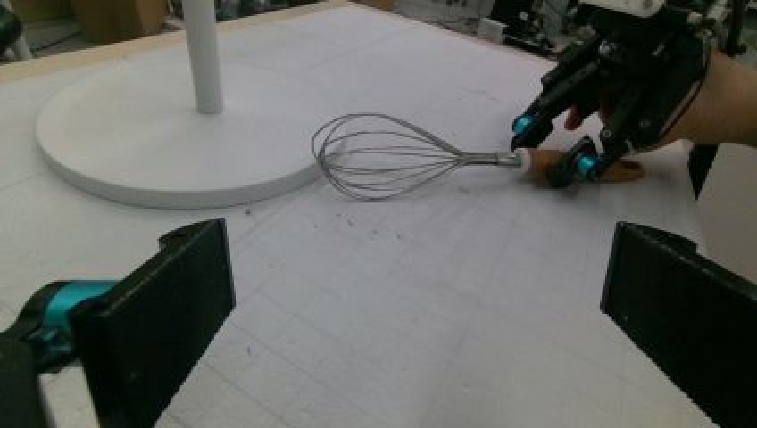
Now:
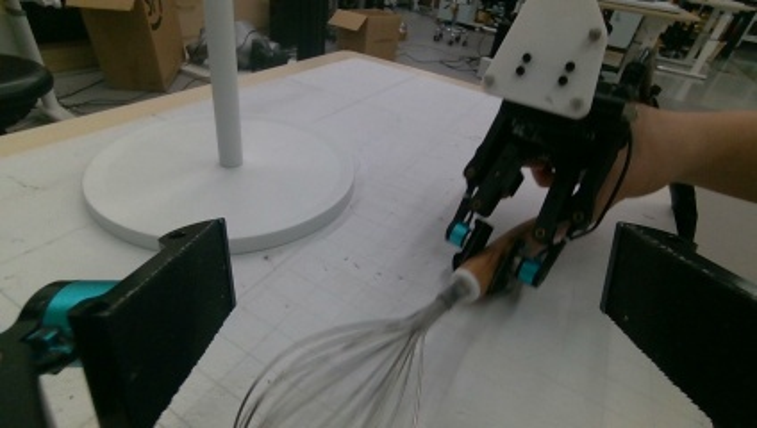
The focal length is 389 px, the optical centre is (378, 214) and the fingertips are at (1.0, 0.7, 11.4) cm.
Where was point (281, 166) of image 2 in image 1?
[266, 114]
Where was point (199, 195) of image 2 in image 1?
[172, 143]
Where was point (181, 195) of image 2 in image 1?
[152, 142]
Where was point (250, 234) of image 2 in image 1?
[230, 186]
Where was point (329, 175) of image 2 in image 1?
[320, 125]
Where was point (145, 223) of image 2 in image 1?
[110, 173]
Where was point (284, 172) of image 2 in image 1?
[270, 120]
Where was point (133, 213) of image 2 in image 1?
[96, 161]
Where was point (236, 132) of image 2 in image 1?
[215, 76]
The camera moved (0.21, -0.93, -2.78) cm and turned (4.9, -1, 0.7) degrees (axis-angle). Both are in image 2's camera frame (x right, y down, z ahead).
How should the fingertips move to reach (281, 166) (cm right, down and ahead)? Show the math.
Match in image 1: (266, 114)
Lens distortion: small
Corrected for the turn = (266, 114) rotated by (-4.9, 1, -0.7) degrees = (274, 150)
Disparity in y = 150 - 166 = -16 px
Pixels from centre = 150 - 214 = -64 px
Depth = (focal length × move down - pixels from centre × move ahead) / disparity = (389 × (-0.93) - (-64) × (-2.78)) / (-16) = (-361.77 - 177.92) / (-16) = -539.69 / (-16) = 33.7 cm
Right of the camera = (x - centre x) × depth / focal length = (281 - 378) × 33.7 / 389 = -8.4 cm
Down from the camera = (y - centre y) × depth / focal length = (166 - 214) × 33.7 / 389 = -4.2 cm
Offset = (right, down, depth) - fingertips = (-8.4, -4.2, 33.7) - (1.0, 0.7, 11.4) = (-9.4, -4.9, 22.3) cm
Would the fingertips close on that exact spot? no
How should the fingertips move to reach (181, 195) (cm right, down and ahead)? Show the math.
Match in image 1: (152, 142)
Lens distortion: small
Corrected for the turn = (152, 142) rotated by (-4.9, 1, -0.7) degrees = (163, 179)
Disparity in x = 163 - 181 = -18 px
Pixels from centre = 163 - 378 = -215 px
Depth = (focal length × move right - pixels from centre × move ahead) / disparity = (389 × 0.21 - (-215) × (-2.78)) / (-18) = (81.69 - 597.7) / (-18) = -516.01 / (-18) = 28.7 cm
Right of the camera ≈ -14.7 cm
Down from the camera ≈ -1.4 cm
Offset = (right, down, depth) - fingertips = (-14.7, -1.4, 28.7) - (1.0, 0.7, 11.4) = (-15.7, -2.1, 17.3) cm
Would the fingertips close on that exact spot? no
